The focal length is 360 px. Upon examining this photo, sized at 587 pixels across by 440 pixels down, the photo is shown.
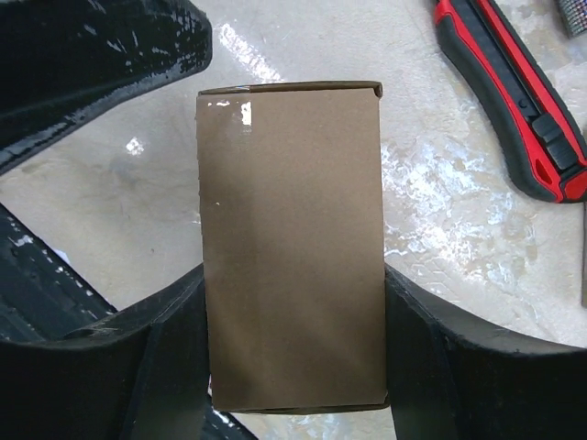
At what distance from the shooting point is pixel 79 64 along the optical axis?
6.9 cm

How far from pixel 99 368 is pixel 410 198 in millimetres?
195

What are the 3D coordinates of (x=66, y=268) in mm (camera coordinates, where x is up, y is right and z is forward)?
(-27, -149, 227)

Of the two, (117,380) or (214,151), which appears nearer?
(117,380)

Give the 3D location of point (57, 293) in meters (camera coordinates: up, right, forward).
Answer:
(-0.043, -0.154, 0.226)

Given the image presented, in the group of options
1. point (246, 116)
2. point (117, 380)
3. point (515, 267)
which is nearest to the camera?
point (117, 380)

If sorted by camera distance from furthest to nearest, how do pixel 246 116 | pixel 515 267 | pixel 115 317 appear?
pixel 515 267
pixel 246 116
pixel 115 317

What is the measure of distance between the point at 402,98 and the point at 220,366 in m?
0.180

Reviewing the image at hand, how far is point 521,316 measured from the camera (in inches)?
8.81

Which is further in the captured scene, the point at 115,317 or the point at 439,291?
the point at 439,291

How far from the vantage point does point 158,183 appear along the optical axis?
22.4 centimetres

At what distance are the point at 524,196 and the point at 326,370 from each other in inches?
6.90

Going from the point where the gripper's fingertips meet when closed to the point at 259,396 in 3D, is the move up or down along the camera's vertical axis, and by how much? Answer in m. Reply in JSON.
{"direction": "down", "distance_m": 0.039}

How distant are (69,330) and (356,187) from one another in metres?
0.213

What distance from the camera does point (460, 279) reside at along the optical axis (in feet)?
0.732

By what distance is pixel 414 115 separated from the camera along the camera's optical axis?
21.7 centimetres

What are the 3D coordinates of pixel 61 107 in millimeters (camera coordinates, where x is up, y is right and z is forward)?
(23, -47, 70)

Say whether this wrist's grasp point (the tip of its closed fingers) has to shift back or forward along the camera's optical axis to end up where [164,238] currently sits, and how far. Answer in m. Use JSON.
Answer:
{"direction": "forward", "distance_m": 0.077}

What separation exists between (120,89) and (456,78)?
20.0 centimetres

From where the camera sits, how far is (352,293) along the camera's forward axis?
0.119 metres

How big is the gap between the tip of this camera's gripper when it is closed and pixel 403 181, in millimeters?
105

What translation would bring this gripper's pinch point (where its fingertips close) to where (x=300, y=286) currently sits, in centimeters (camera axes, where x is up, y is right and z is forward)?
(-0.2, 0.1, -3.1)

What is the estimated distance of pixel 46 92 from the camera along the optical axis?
6.8 centimetres

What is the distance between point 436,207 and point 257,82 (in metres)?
0.133

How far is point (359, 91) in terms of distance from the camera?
11.6cm

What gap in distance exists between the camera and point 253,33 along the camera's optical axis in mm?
216

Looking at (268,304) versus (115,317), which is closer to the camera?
(115,317)
